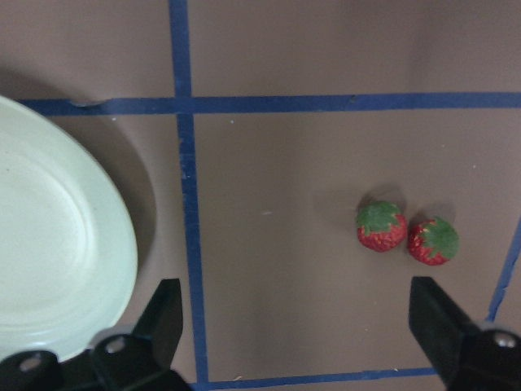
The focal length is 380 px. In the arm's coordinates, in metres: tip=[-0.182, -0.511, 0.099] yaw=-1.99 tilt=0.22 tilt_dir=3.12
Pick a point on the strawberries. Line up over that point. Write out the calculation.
Strawberries: pixel (381, 226)
Going straight down, the gripper lands at: (273, 193)
Offset right in the picture ≈ 0.065 m
Offset up in the picture ≈ -0.015 m
Picture right, in the arm's axes = (cos(yaw), sin(yaw)) = (cos(-1.99), sin(-1.99)) = (-0.407, -0.913)
Picture up, in the arm's axes = (-sin(yaw), cos(yaw)) = (0.913, -0.407)
Move = offset right × picture right + offset up × picture up = 0.065 × (-0.407, -0.913) + (-0.015) × (0.913, -0.407) = (-0.040, -0.053) m
Target = tip + move = (-0.182, -0.511) + (-0.040, -0.053) = (-0.222, -0.564) m
Length of the move = √((-0.040)² + (-0.053)²) = 0.066 m
Lined up already (within 0.02 m)? 0.066 ≥ 0.02, so no
